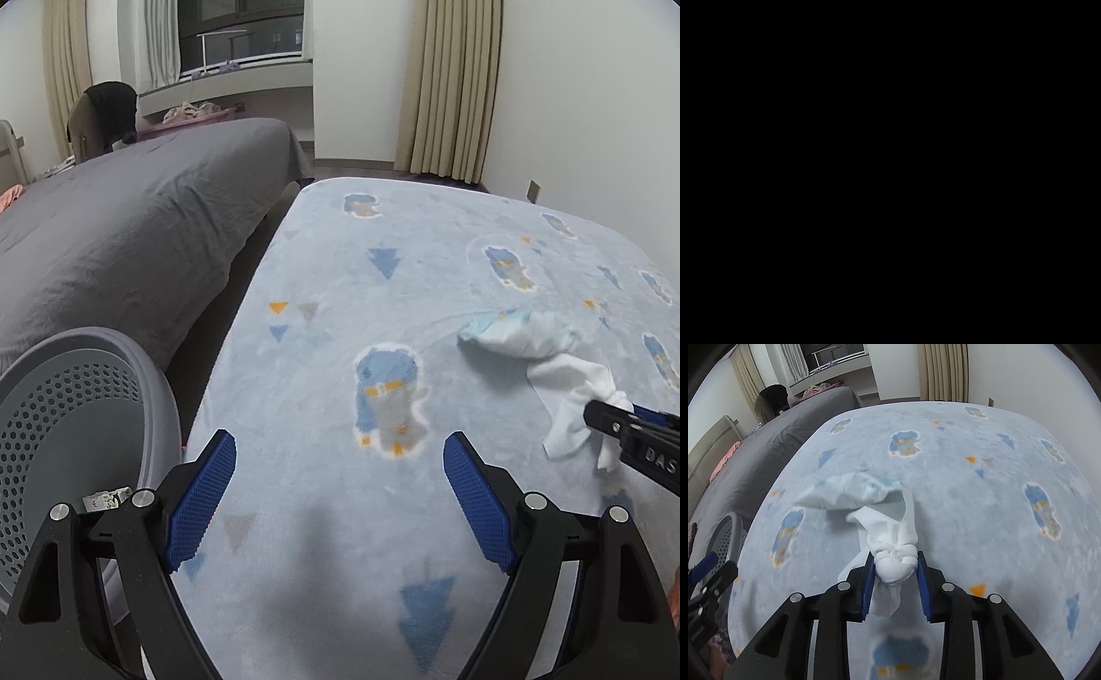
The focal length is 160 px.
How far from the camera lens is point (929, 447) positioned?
222mm

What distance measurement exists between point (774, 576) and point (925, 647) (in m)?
0.186

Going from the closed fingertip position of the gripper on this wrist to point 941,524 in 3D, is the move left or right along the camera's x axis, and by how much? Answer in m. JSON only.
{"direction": "right", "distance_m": 0.045}

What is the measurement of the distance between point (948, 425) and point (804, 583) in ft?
1.131

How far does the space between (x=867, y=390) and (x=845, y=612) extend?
2713mm

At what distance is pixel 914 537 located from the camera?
11.7cm

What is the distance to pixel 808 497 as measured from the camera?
140mm

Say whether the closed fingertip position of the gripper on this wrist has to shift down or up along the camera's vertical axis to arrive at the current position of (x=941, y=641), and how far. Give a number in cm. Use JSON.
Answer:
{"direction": "down", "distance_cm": 6.1}

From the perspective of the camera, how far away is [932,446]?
0.223m

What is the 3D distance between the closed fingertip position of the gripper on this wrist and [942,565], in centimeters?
4.0

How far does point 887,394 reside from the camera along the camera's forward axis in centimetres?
148.8

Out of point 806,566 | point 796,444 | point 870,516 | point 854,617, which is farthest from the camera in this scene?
point 796,444

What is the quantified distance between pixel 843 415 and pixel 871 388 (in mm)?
2192

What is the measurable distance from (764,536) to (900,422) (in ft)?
1.077

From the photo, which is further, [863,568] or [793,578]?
[793,578]

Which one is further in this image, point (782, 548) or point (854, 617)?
point (782, 548)

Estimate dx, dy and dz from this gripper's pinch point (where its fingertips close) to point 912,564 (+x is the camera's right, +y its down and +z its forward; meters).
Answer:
(0.010, -0.009, -0.030)

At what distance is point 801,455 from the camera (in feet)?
0.947

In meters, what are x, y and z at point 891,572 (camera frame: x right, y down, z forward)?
(-0.002, 0.032, 0.094)

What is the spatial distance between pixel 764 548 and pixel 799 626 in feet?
0.644

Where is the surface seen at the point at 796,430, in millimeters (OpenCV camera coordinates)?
(-436, -397, 520)

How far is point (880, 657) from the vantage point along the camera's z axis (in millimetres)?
95

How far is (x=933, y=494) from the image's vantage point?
173 mm

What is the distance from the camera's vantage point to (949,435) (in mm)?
235

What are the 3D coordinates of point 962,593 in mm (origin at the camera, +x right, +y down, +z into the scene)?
(34, 37, 70)

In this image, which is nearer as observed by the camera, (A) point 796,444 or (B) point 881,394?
(A) point 796,444

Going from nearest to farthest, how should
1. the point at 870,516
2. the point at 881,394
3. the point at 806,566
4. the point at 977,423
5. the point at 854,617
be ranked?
the point at 854,617
the point at 870,516
the point at 806,566
the point at 977,423
the point at 881,394
